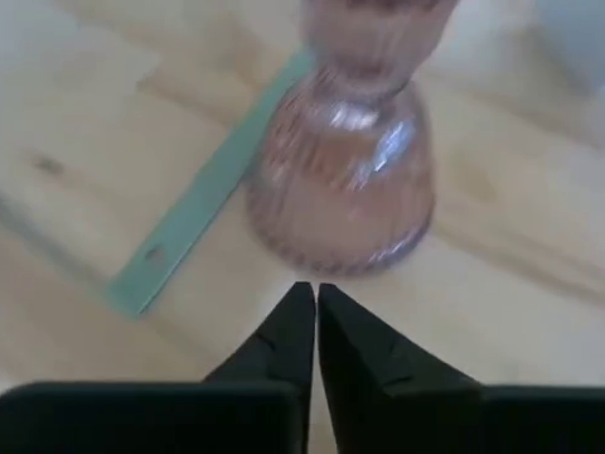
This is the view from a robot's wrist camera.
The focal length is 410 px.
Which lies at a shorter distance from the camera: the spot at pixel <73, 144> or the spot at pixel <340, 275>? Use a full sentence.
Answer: For the spot at pixel <73, 144> versus the spot at pixel <340, 275>, closer to the camera is the spot at pixel <340, 275>.
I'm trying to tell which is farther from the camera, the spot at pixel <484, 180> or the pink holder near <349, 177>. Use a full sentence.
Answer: Comparing how far the spot at pixel <484, 180> and the pink holder near <349, 177> are from the camera, the farther is the spot at pixel <484, 180>.
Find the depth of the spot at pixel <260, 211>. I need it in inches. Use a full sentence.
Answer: From the lens, the spot at pixel <260, 211> is about 5.8 inches away.
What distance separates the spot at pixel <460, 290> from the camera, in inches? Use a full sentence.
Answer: From the viewpoint of this photo, the spot at pixel <460, 290> is 5.4 inches away.
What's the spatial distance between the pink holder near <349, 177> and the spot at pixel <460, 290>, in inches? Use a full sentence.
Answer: Measured in 3D, the distance from the pink holder near <349, 177> to the spot at pixel <460, 290> is 2.1 inches.
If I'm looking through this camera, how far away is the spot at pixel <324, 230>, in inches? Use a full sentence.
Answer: The spot at pixel <324, 230> is at a depth of 5.3 inches.
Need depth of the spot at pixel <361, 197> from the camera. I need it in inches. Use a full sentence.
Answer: The z-distance from the camera to the spot at pixel <361, 197> is 5.2 inches.
